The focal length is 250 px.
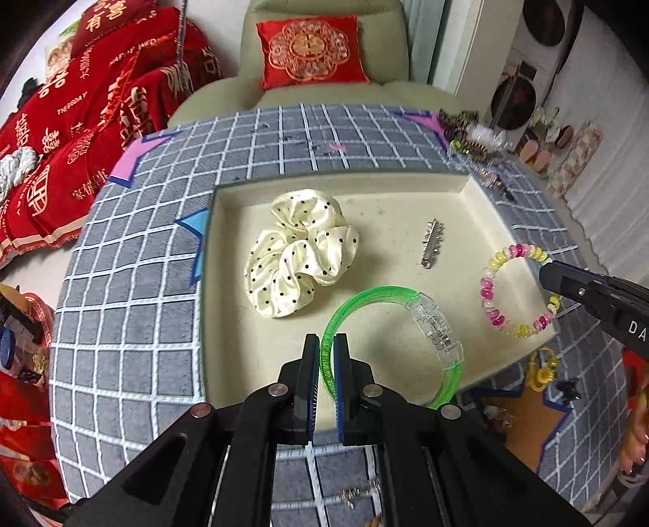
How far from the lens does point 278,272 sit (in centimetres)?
16.9

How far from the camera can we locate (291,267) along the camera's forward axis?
15.9 centimetres

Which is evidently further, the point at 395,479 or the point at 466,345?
the point at 466,345

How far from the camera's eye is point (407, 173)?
0.240 m

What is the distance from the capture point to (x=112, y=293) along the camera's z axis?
183mm

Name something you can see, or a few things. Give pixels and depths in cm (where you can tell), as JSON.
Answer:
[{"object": "cream tray", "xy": [397, 206], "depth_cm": 25.0}, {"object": "brown star mat", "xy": [523, 425]}, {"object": "small silver clip", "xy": [432, 241], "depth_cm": 22.1}, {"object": "green plastic bangle", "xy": [365, 294]}, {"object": "grey checked tablecloth", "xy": [134, 292], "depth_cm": 18.7}, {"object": "yellow hair tie", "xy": [541, 371]}]

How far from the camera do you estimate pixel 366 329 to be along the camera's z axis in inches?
7.21

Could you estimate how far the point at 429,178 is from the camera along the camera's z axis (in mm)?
250

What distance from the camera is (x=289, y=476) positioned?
129 mm

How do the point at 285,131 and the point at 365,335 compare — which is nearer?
the point at 365,335

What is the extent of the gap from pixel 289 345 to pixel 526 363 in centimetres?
22.0

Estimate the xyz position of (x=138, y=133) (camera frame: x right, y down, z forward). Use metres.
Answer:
(-0.646, -0.494, 0.564)

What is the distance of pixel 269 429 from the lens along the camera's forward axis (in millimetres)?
59

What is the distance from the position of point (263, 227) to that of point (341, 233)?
9.6 centimetres

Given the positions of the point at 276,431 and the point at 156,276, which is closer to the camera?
the point at 276,431

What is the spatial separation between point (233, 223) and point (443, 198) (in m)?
0.238

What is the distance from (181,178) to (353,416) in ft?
1.065

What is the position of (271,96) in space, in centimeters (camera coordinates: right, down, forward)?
(-19.1, -62.0, 67.7)
